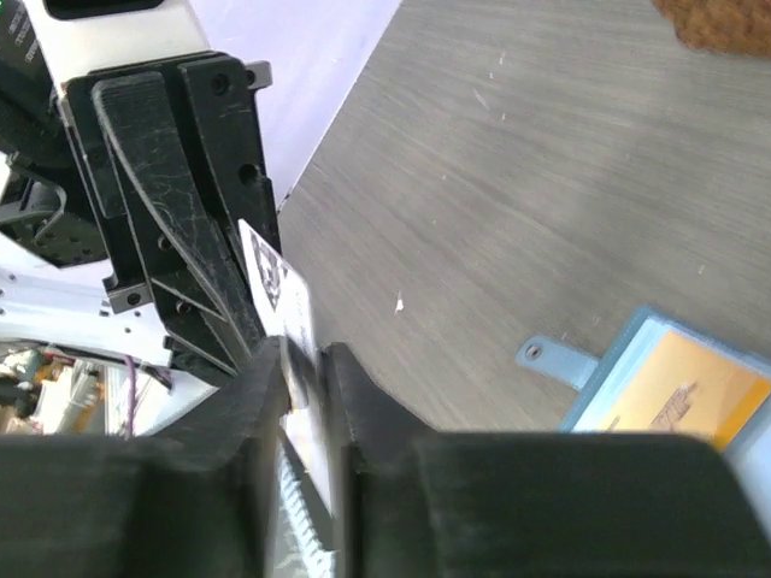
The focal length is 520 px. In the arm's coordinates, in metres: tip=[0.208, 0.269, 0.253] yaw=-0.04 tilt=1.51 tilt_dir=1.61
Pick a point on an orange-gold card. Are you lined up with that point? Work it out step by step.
Orange-gold card: at (693, 394)
Where the gripper would land if lowered straight down: (304, 350)
Offset right in the picture ≈ 0.028 m
Offset up in the picture ≈ 0.034 m (measured in the arm's xy plane; from this camera angle, the point appears below the landing spot)
Picture right, in the arm's axes = (cos(yaw), sin(yaw)) = (cos(-0.04), sin(-0.04)) = (0.999, -0.040)
Picture up, in the arm's axes = (-sin(yaw), cos(yaw)) = (0.040, 0.999)
Move = offset right × picture right + offset up × picture up = 0.028 × (0.999, -0.040) + 0.034 × (0.040, 0.999) = (0.029, 0.033) m
New position = tip + move = (0.208, 0.269) + (0.029, 0.033) = (0.237, 0.302) m
Length of the move = √(0.029² + 0.033²) = 0.044 m
Lined up (within 0.02 m)? 0.044 ≥ 0.02, so no
